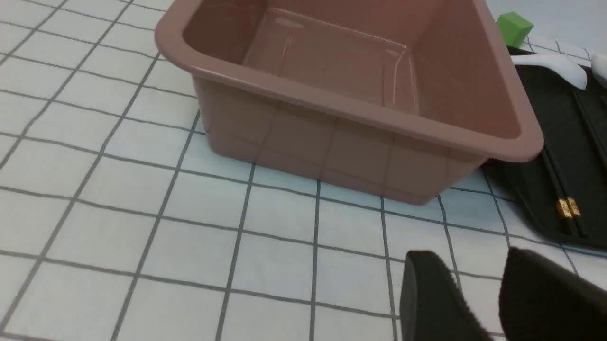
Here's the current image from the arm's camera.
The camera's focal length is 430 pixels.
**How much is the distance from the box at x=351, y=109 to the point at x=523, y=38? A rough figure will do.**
approx. 46 centimeters

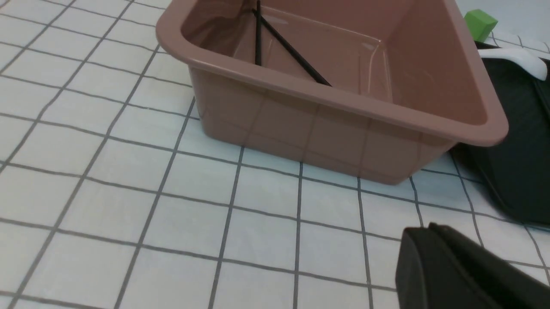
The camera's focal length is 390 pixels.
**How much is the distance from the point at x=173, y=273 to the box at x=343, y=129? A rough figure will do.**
approx. 14 centimeters

